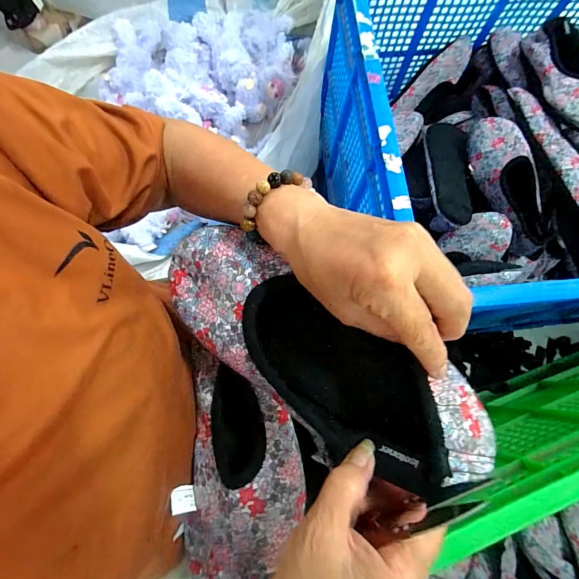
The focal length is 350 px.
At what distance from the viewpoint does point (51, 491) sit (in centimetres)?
18.8

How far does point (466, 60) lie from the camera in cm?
81.5

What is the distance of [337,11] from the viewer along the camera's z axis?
25.98 inches

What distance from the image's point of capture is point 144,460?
0.236 m

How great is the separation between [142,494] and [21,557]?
7.1 cm

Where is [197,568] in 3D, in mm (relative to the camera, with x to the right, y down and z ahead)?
(-90, 272, 337)

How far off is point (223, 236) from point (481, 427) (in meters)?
0.219

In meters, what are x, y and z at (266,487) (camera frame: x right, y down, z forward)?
(-0.017, 0.151, 0.263)

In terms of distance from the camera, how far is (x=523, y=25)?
31.21 inches

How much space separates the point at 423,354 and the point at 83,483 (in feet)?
0.686

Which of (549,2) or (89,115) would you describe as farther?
(549,2)

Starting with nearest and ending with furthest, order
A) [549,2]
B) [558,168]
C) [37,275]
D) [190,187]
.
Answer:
[37,275], [190,187], [558,168], [549,2]

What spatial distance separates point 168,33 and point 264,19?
29.5 centimetres

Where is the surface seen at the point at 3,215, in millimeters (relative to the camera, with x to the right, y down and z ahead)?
(-148, -38, 179)

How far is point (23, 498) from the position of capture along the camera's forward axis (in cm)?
17.6

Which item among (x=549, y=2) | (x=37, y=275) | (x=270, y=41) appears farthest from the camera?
(x=270, y=41)

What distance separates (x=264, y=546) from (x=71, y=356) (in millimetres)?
192

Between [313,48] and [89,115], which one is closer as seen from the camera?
[89,115]

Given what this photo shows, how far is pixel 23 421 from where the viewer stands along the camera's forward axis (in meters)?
0.178

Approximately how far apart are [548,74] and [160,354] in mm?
811

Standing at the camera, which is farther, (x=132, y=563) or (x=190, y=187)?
(x=190, y=187)

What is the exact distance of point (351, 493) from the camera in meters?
0.186

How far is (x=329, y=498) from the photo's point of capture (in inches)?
7.39
